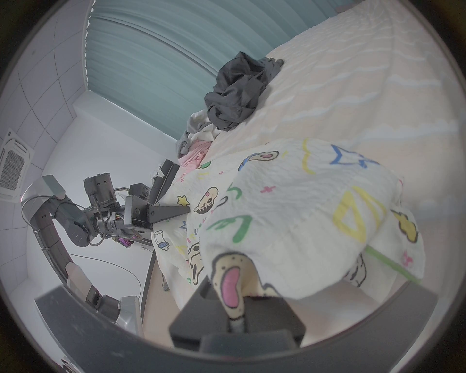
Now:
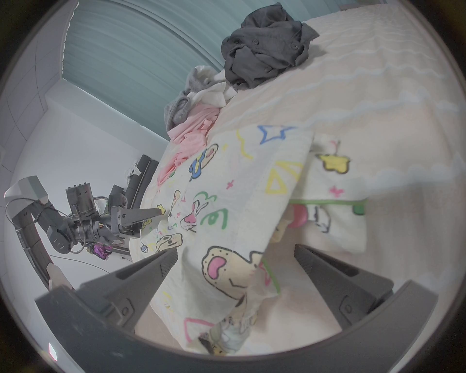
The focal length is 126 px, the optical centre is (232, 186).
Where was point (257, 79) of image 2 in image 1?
[225, 126]
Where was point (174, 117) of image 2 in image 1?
[180, 151]
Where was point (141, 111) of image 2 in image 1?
[163, 121]
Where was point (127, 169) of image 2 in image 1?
[152, 172]
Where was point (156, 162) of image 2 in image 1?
[178, 165]
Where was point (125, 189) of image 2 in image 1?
[150, 188]
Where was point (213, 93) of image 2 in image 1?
[204, 132]
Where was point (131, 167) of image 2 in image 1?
[155, 170]
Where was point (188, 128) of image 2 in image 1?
[189, 158]
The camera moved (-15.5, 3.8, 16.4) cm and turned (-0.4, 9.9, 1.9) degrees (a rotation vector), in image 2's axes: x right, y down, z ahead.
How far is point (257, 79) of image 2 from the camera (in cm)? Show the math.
Same point in image 1: (225, 126)
Lens distortion: too large to triangulate
Estimated depth ~ 22.9 cm
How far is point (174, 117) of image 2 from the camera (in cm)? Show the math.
Same point in image 1: (180, 151)
Lens distortion: too large to triangulate
Estimated depth ~ 29.6 cm
